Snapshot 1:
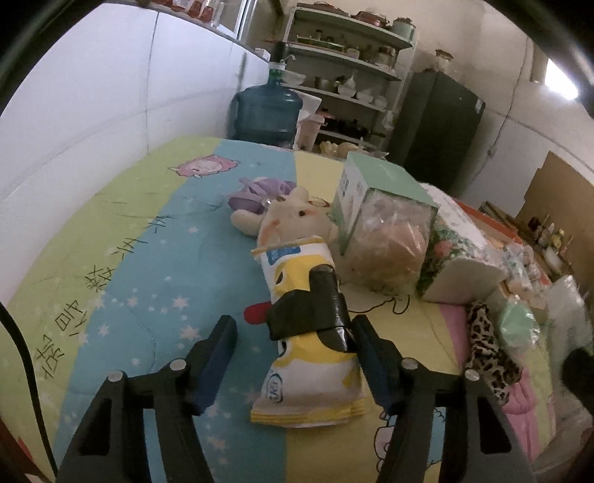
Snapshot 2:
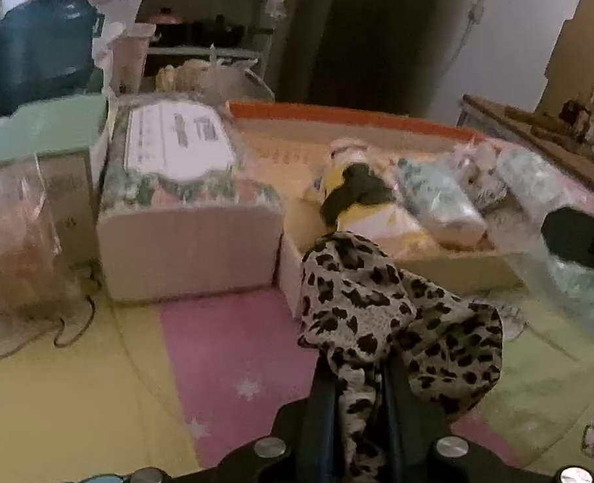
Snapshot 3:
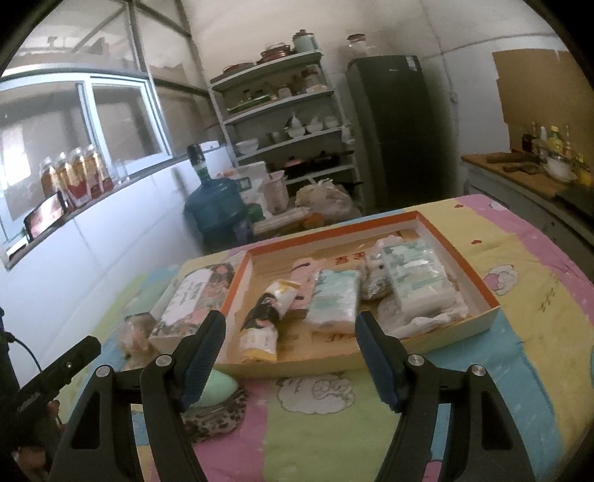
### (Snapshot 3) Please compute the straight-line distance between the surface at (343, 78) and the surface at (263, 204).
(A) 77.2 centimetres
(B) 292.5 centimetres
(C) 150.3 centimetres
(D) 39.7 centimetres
(C) 150.3 centimetres

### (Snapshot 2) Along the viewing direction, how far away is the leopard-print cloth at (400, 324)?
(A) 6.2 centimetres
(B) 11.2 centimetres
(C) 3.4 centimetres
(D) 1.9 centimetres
(B) 11.2 centimetres

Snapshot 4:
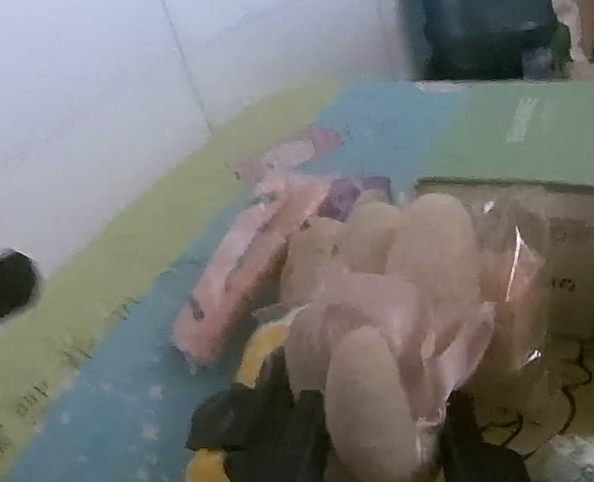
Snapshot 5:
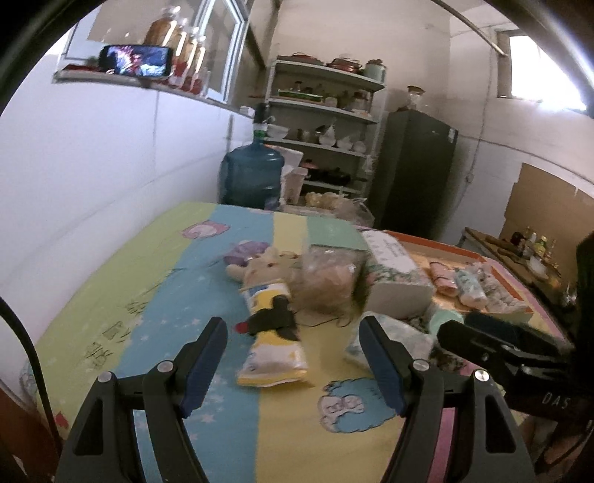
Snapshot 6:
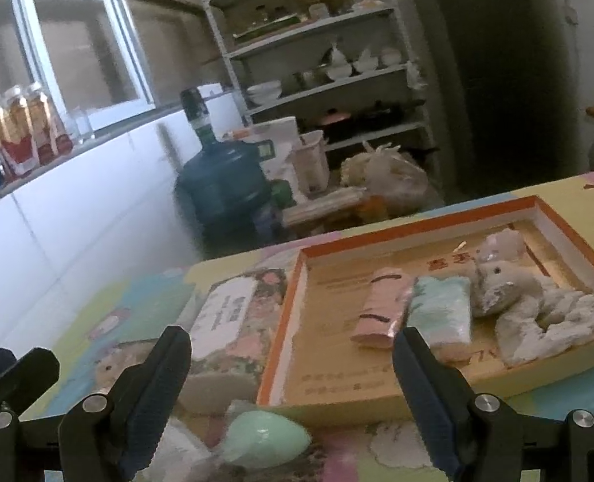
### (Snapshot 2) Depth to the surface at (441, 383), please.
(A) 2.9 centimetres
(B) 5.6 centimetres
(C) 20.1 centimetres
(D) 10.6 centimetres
(D) 10.6 centimetres

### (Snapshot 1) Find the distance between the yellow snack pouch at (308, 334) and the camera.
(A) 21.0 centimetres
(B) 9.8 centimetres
(B) 9.8 centimetres

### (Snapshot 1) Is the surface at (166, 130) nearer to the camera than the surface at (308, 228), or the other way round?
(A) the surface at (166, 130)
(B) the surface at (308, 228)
(B) the surface at (308, 228)

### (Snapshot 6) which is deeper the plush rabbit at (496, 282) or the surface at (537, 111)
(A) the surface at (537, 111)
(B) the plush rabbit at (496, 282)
(A) the surface at (537, 111)

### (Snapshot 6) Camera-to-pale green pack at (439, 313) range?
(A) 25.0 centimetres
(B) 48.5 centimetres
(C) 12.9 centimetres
(A) 25.0 centimetres

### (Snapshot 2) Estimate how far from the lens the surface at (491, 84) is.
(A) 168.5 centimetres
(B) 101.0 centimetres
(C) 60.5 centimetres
(A) 168.5 centimetres

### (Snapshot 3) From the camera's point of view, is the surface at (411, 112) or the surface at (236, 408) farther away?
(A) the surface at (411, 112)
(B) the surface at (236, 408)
(A) the surface at (411, 112)

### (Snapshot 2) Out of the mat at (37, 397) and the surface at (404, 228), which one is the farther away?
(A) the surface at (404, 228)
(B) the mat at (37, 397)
(A) the surface at (404, 228)

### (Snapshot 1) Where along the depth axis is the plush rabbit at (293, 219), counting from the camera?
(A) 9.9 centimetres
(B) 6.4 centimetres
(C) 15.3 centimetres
(C) 15.3 centimetres

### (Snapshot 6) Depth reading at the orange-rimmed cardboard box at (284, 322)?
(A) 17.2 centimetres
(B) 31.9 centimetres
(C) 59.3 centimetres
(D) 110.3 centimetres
(B) 31.9 centimetres

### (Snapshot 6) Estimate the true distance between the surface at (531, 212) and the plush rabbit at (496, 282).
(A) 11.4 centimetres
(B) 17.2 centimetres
(B) 17.2 centimetres

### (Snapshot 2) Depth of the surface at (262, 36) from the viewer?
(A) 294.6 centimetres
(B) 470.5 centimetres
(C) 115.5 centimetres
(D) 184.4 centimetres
(D) 184.4 centimetres

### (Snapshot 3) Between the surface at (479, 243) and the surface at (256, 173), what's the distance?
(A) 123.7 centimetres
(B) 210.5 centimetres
(A) 123.7 centimetres

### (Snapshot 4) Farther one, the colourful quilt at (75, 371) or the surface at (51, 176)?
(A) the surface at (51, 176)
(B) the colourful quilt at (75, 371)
(A) the surface at (51, 176)

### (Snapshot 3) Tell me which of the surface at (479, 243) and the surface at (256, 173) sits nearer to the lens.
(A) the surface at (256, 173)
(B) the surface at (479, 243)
(B) the surface at (479, 243)

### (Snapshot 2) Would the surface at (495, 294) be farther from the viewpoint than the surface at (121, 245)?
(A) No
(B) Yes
(B) Yes

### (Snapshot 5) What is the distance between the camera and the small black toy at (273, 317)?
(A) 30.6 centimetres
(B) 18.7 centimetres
(B) 18.7 centimetres

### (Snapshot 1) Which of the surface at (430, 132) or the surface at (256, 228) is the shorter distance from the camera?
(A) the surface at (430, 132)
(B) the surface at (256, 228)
(B) the surface at (256, 228)

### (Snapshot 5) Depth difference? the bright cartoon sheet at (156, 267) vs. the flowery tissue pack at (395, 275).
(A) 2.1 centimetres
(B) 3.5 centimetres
(B) 3.5 centimetres

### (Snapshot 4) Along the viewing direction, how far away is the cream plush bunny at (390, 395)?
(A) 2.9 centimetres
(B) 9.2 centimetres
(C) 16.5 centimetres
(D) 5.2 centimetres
(B) 9.2 centimetres

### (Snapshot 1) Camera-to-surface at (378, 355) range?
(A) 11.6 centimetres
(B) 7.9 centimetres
(B) 7.9 centimetres

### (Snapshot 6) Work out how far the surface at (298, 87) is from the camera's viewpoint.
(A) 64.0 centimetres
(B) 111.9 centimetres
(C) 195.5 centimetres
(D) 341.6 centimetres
(C) 195.5 centimetres

